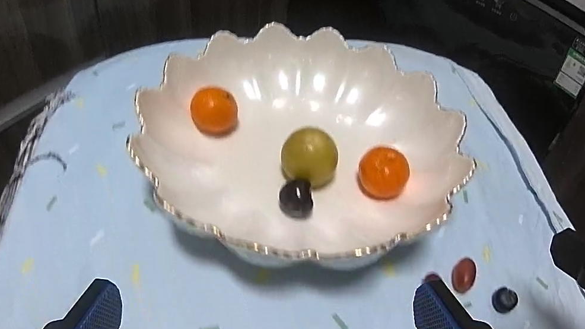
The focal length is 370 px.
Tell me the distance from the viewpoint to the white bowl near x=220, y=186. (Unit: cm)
Roughly 30.8cm
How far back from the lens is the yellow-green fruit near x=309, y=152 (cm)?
Roughly 28.7cm
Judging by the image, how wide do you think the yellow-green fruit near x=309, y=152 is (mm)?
Roughly 47mm
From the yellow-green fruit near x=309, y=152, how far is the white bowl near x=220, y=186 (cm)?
Roughly 8.1cm
